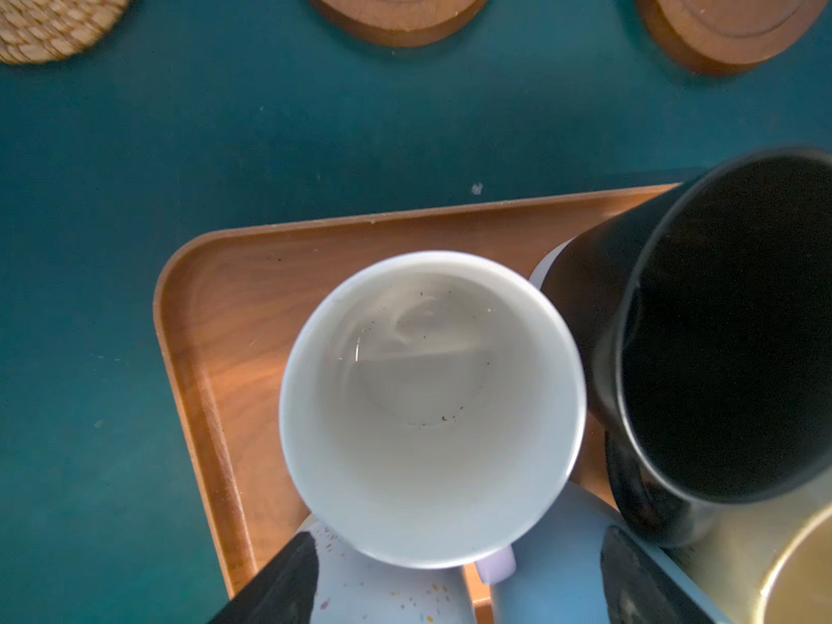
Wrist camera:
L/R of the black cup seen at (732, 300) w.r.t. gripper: Right.
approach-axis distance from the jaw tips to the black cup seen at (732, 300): 2.5 in.
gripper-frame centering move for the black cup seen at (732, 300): Right by 4.2 in, up by 1.6 in.
